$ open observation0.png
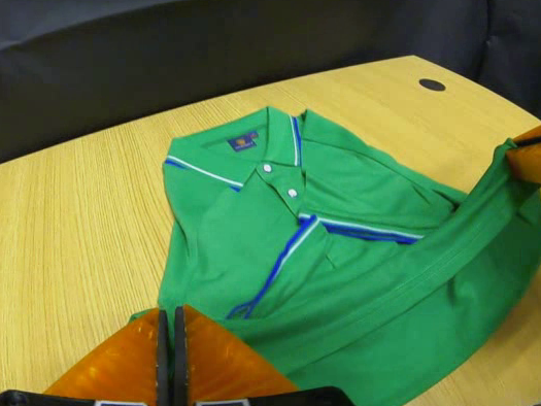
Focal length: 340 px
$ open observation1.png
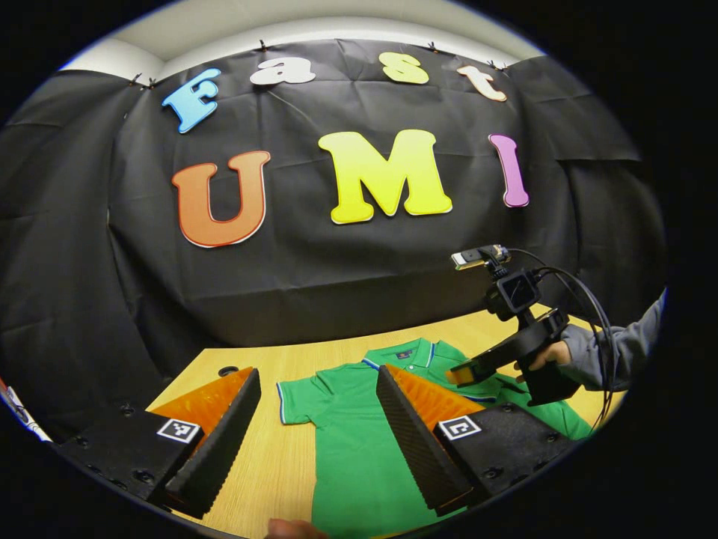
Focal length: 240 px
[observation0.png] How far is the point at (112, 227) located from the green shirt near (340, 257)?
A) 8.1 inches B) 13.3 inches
A
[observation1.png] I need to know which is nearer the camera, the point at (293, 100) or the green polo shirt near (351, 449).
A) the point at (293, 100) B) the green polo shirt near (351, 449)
B
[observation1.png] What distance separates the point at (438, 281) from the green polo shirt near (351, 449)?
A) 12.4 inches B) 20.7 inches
B
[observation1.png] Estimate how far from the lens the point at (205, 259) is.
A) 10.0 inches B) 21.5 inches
B
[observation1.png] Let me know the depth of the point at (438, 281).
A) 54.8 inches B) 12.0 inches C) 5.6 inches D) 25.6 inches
D
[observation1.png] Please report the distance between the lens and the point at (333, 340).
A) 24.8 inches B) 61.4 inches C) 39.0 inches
A
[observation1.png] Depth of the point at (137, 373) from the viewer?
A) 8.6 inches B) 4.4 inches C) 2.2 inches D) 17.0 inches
D
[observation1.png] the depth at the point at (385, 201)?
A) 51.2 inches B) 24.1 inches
B
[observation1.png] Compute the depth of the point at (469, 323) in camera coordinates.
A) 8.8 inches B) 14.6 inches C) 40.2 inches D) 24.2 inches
D
